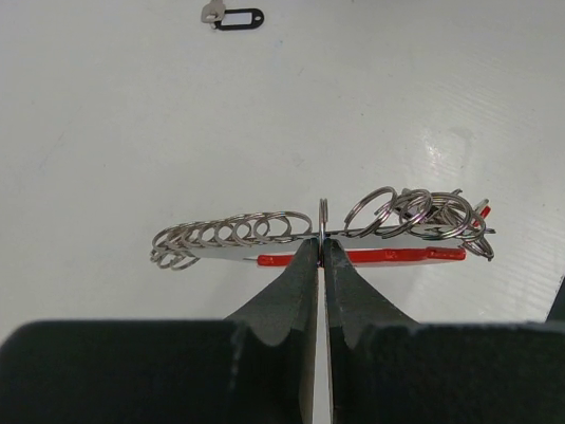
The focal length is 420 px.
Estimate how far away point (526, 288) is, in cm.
31.4
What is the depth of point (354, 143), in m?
0.353
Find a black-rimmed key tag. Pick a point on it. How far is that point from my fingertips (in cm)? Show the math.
Where the fingertips would meet: pixel (320, 248), depth ≈ 14.9 cm
Black-rimmed key tag: pixel (242, 18), depth ≈ 39.0 cm
Forward = object depth - fingertip depth = 39.0 - 14.9 = 24.1 cm
Right of the fingertips ≈ -7.7 cm
Down from the fingertips ≈ -18.9 cm
Distance = √(forward² + right² + down²) = √(24.1² + (-7.7)² + (-18.9)²) = 31.6 cm
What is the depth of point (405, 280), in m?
0.323
